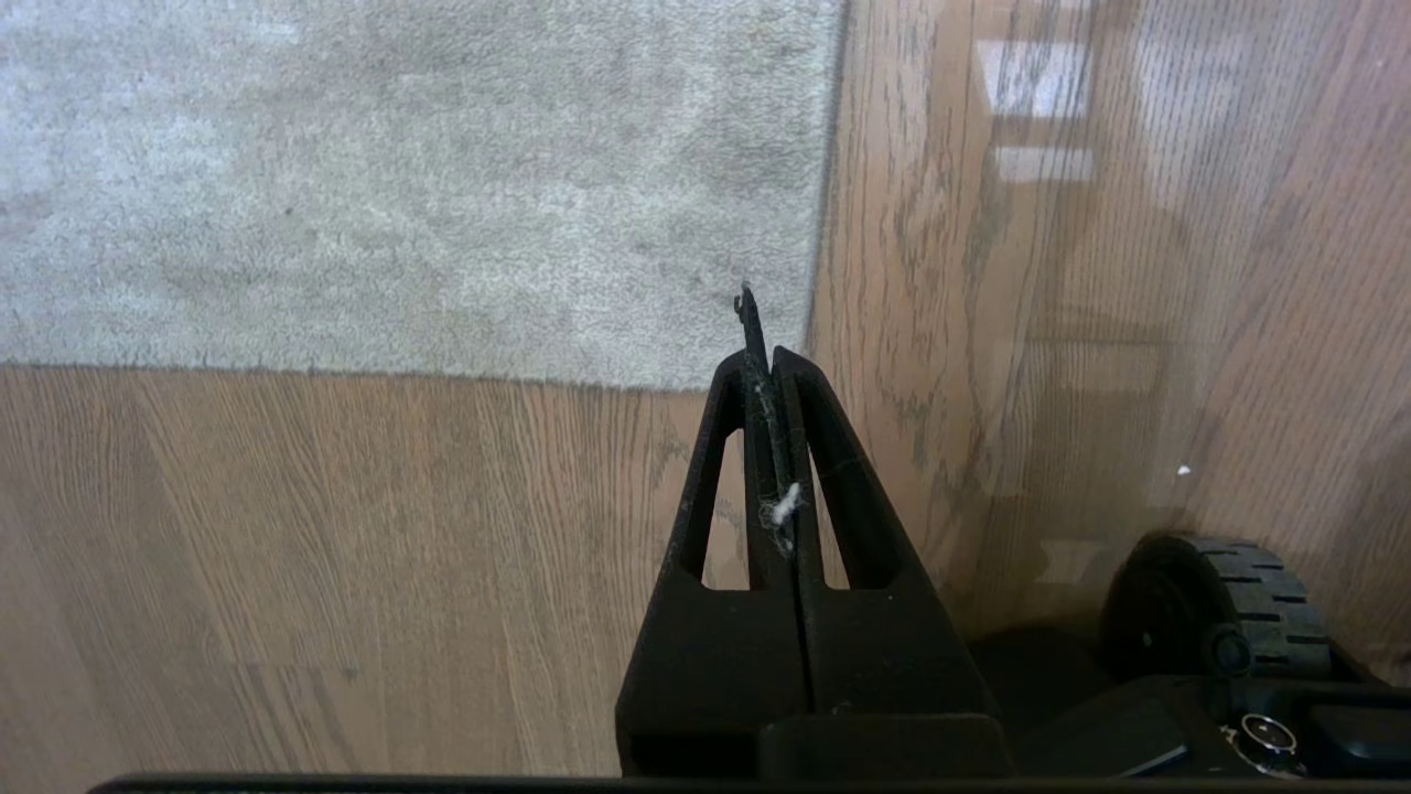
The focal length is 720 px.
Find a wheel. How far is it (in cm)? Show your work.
Position in the image: (1207, 613)
Opposite edges: (1105, 605), (1312, 606)
Span in pixels = sqrt((1312 - 1105)**2 + (606 - 605)**2) = 207 px
Physical span ~ 13.3 cm
Distance from the camera = focal length * physical span / span in pixels = 720 * 13.3 / 207 = 46.3 cm
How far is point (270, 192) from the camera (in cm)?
45.3
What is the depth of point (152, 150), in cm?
44.7
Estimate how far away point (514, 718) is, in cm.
64.5
